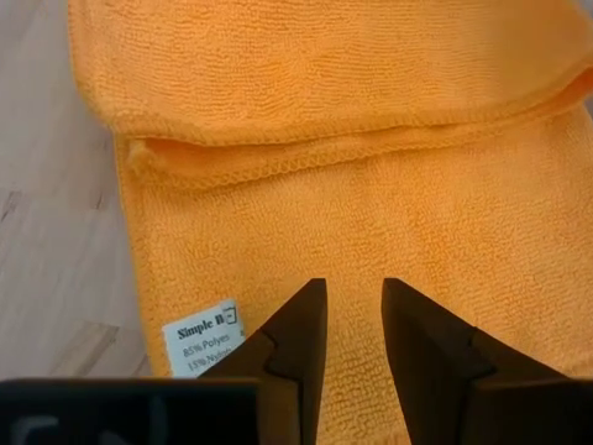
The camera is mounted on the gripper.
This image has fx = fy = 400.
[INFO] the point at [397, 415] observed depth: 117 mm.
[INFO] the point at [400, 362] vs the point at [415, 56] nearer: The point at [400, 362].
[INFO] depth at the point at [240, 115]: 127 mm.
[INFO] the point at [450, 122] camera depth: 144 mm.
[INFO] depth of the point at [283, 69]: 137 mm.
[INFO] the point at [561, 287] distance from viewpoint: 136 mm.
